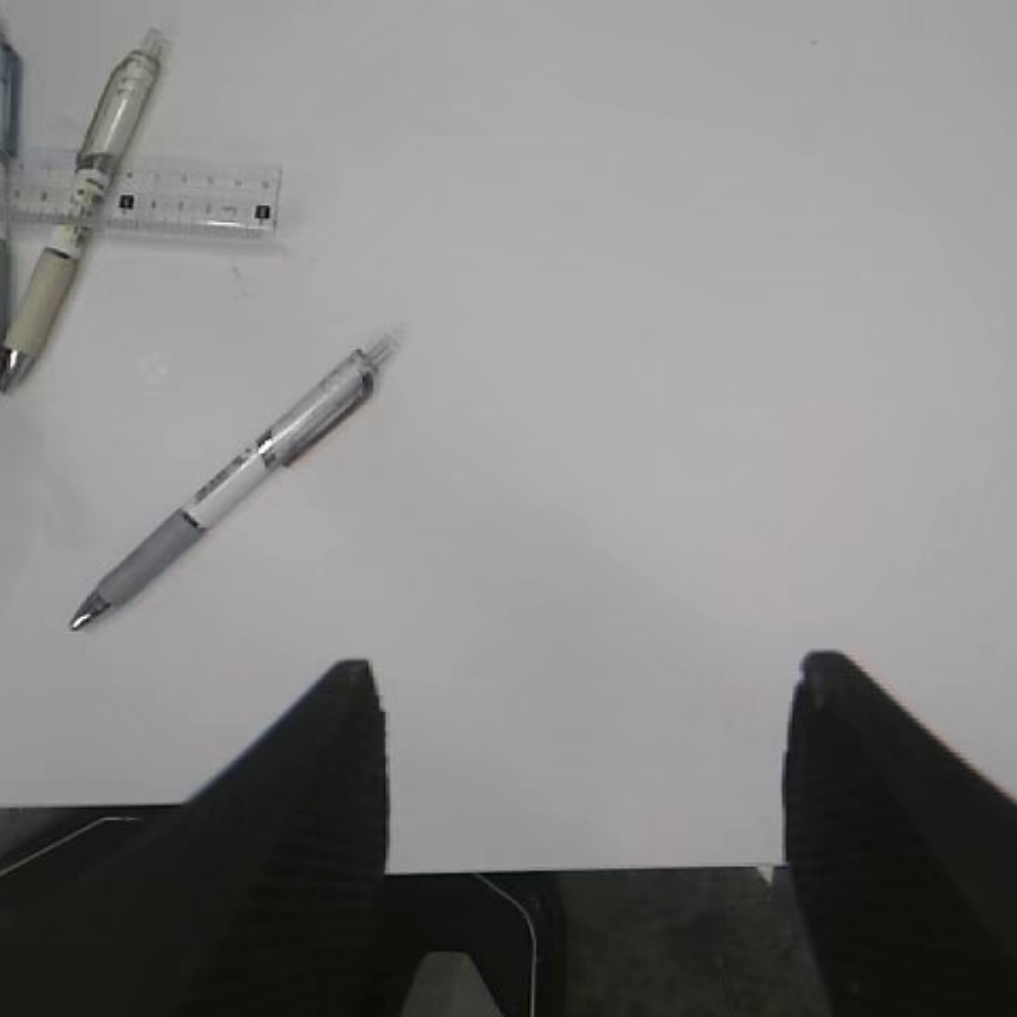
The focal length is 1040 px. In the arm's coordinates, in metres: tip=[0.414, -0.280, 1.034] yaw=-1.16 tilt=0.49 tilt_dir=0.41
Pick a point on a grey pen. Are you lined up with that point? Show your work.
Grey pen: pixel (225, 490)
Where the gripper would land: (566, 584)
Offset right in the image ≈ -0.120 m
Offset up in the image ≈ 0.035 m
Image right, in the arm's axes = (cos(yaw), sin(yaw)) = (cos(-1.16), sin(-1.16)) = (0.399, -0.917)
Image up, in the arm's axes = (-sin(yaw), cos(yaw)) = (0.917, 0.399)
Move = offset right × image right + offset up × image up = -0.120 × (0.399, -0.917) + 0.035 × (0.917, 0.399) = (-0.016, 0.124) m
Goal = tip + move = (0.414, -0.280) + (-0.016, 0.124) = (0.398, -0.156) m
Length of the move = √((-0.016)² + 0.124²) = 0.125 m
Lined up (within 0.02 m)? 0.125 ≥ 0.02, so no
